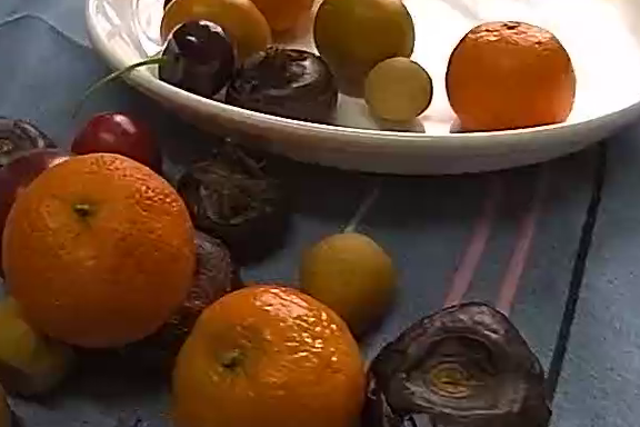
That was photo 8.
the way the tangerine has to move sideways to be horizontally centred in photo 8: right.
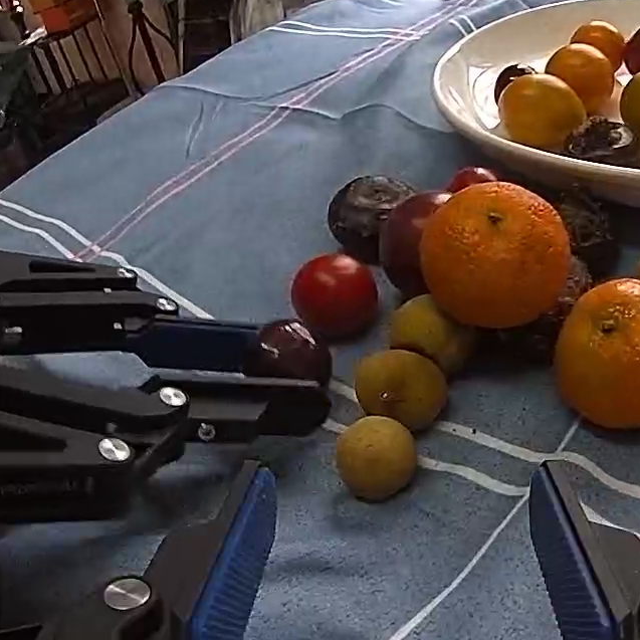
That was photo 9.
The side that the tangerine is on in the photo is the right.
